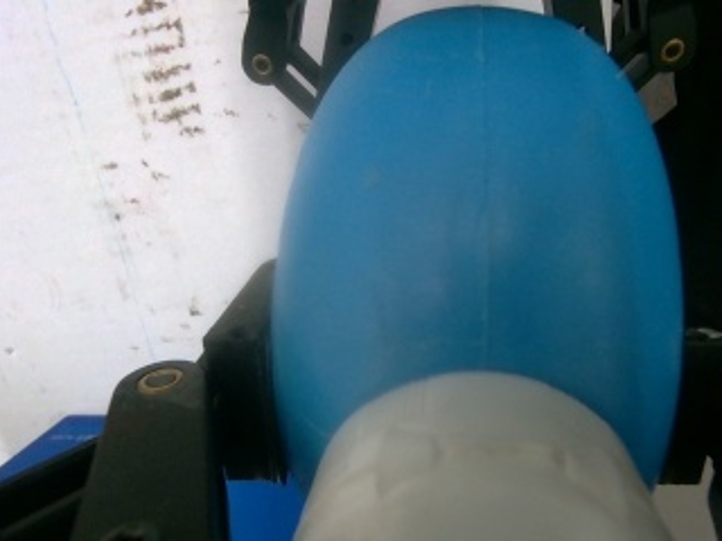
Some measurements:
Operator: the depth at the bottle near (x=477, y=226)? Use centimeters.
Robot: 6 cm
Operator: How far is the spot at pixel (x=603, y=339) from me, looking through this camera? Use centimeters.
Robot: 6 cm
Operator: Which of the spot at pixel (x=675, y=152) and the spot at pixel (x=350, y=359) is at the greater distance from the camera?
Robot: the spot at pixel (x=675, y=152)
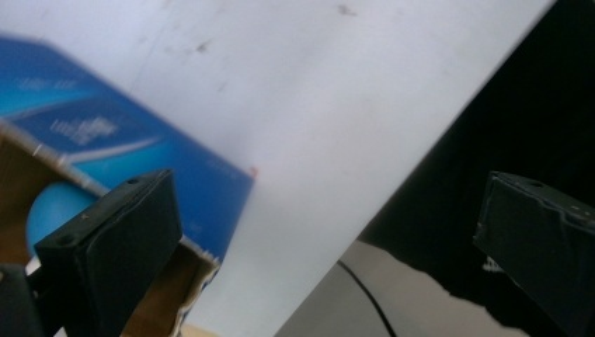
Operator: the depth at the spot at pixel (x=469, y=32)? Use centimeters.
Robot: 30 cm
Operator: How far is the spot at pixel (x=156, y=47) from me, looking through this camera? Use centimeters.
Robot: 30 cm
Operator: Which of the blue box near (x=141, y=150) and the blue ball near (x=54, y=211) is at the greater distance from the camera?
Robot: the blue box
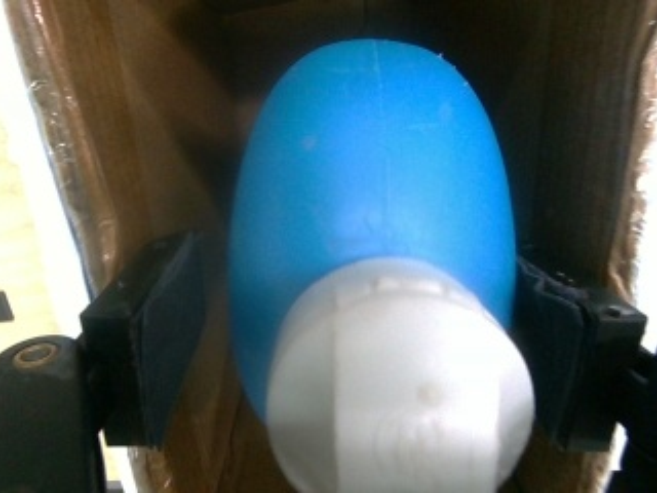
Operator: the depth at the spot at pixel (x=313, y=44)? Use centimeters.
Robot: 21 cm
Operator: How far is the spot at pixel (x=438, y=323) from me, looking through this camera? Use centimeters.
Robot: 6 cm
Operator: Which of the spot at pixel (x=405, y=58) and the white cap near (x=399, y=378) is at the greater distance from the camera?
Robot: the spot at pixel (x=405, y=58)
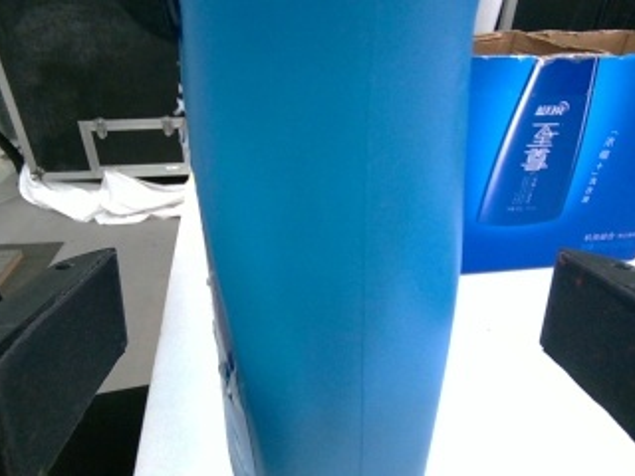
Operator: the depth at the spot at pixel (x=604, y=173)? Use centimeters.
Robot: 32 cm
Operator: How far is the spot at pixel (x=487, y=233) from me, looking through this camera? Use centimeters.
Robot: 33 cm
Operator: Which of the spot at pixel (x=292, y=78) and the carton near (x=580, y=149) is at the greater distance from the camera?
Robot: the carton near (x=580, y=149)
